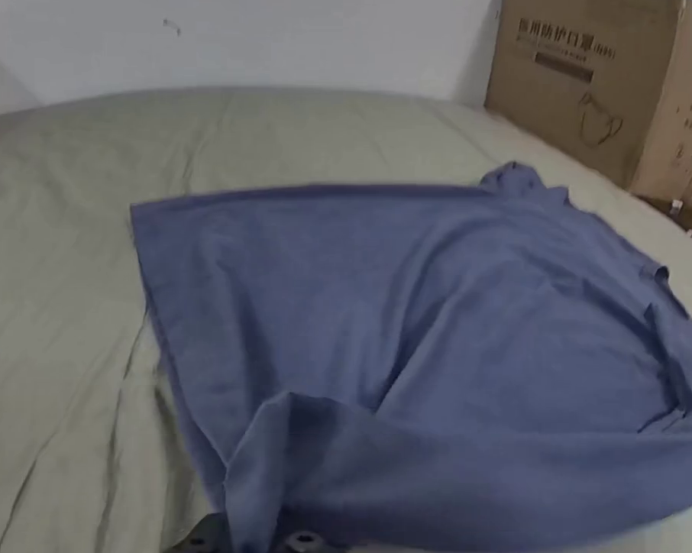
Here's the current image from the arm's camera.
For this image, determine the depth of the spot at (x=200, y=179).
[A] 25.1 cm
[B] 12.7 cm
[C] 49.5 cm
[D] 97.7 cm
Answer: C
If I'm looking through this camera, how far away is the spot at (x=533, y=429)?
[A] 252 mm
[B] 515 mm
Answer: A
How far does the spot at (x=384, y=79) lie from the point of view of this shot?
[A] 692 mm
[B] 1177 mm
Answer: B
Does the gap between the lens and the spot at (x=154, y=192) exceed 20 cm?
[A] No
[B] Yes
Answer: B
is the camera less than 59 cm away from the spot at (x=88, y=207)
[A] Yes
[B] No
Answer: A
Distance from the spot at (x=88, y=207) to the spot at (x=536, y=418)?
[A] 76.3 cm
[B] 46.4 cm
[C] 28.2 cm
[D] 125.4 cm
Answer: B
